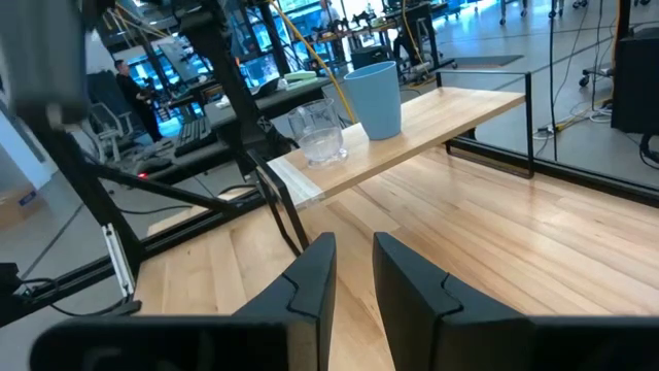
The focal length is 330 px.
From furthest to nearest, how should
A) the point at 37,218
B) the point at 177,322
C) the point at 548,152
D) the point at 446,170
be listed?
the point at 37,218 → the point at 548,152 → the point at 446,170 → the point at 177,322

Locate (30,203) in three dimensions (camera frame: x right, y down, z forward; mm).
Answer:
(-3536, 194, 3936)

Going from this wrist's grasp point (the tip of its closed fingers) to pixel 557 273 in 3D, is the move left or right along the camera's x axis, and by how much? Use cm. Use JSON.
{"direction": "right", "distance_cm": 26.2}

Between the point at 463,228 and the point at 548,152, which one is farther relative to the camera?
the point at 548,152

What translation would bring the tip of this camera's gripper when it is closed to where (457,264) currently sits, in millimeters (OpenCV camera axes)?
(166, 86, 341)

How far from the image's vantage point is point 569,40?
3.540 metres

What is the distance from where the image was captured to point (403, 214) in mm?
590

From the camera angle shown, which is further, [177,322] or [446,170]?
[446,170]

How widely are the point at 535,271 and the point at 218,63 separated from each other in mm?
635

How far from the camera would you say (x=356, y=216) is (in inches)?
24.91

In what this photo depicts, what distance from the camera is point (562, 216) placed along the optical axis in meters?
0.468

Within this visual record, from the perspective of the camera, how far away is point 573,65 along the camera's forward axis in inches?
122.29

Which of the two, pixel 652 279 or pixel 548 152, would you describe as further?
pixel 548 152

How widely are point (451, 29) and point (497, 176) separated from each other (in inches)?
215.43

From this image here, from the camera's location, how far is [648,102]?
1786 mm

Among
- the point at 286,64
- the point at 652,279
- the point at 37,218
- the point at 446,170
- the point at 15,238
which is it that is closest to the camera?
the point at 652,279

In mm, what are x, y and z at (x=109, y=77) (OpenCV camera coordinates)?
(-2339, -1176, 3556)

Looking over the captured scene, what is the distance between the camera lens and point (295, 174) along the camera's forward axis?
0.506 m

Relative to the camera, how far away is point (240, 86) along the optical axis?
2.235ft

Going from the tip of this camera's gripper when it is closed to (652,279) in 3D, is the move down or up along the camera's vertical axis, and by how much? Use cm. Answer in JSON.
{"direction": "down", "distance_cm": 8.0}

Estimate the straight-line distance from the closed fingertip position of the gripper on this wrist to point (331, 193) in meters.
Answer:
0.326

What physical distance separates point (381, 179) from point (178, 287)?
45.4 cm

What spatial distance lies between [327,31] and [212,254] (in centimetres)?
396.1

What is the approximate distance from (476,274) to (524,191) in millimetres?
206

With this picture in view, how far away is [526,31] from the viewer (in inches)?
160.57

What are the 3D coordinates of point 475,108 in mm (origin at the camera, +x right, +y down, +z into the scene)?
(233, -124, 524)

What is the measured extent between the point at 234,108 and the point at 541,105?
2708mm
